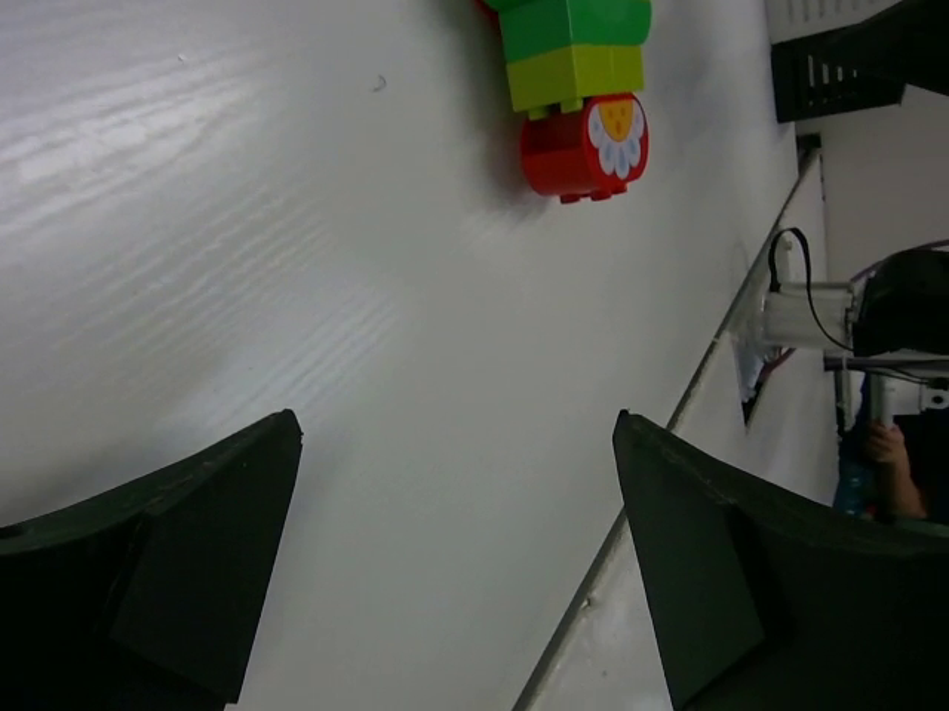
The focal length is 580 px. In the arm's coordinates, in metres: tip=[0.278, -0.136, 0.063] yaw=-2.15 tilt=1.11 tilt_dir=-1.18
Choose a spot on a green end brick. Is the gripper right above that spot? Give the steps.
Green end brick: pixel (536, 25)
Spot straight below the gripper: (309, 408)
Offset right in the image ≈ 0.080 m
Offset up in the image ≈ 0.143 m
Image right, in the arm's axes = (cos(yaw), sin(yaw)) = (cos(-2.15), sin(-2.15)) = (-0.547, -0.837)
Image up, in the arm's axes = (-sin(yaw), cos(yaw)) = (0.837, -0.547)
Move = offset right × image right + offset up × image up = 0.080 × (-0.547, -0.837) + 0.143 × (0.837, -0.547) = (0.076, -0.145) m
New position = tip + move = (0.278, -0.136) + (0.076, -0.145) = (0.354, -0.281) m
Distance to move = √(0.076² + (-0.145)²) = 0.164 m
Lined up (within 0.02 m)? 0.164 ≥ 0.02, so no
